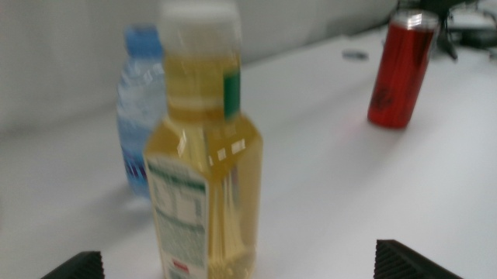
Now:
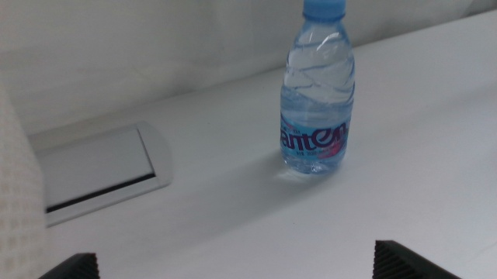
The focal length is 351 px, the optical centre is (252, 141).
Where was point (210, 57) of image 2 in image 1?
[50, 91]
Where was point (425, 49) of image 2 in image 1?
[267, 74]
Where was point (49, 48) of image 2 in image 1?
out of view
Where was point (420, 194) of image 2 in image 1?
[262, 201]
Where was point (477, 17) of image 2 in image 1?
[310, 46]
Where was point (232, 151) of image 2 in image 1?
[75, 188]
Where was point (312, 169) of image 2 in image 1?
hidden
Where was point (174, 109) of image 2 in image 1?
[7, 151]
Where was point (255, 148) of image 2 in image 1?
[102, 181]
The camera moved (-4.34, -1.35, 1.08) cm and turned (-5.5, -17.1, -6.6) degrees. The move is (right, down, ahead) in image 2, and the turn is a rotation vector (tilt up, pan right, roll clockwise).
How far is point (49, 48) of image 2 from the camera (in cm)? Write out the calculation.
In image 1: out of view, so can't triangulate
Estimated depth: about 35.6 cm
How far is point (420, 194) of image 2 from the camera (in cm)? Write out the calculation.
In image 1: (262, 201)
Lens distortion: small
With the camera's turn undone = (262, 201) rotated by (5.5, 17.1, 6.6) degrees = (365, 176)
Parallax in x = 365 - 420 = -55 px
Pixels from centre = 365 - 252 = 113 px
Depth = (focal length * move right - pixels from centre * move ahead) / parallax = (351 * (-4.34) - 113 * 1.08) / (-55) = (-1523.34 - 122.04) / (-55) = -1645.38 / (-55) = 29.9 cm
